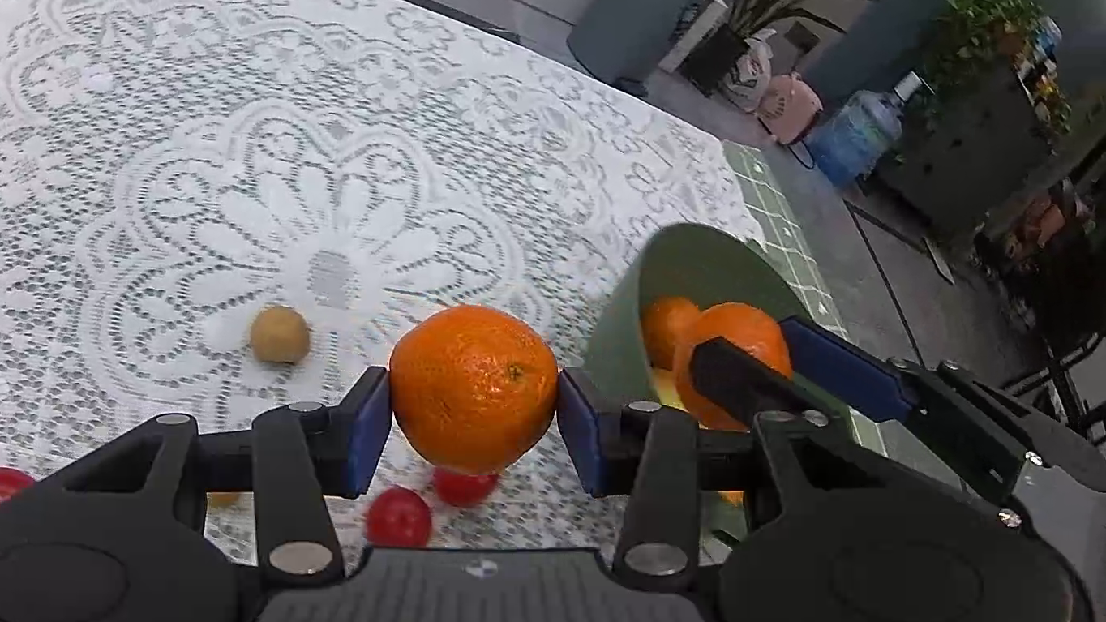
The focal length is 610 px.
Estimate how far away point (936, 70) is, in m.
1.957
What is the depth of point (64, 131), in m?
0.267
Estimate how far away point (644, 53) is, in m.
1.507
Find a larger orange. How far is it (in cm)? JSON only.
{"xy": [474, 387], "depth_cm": 13.6}
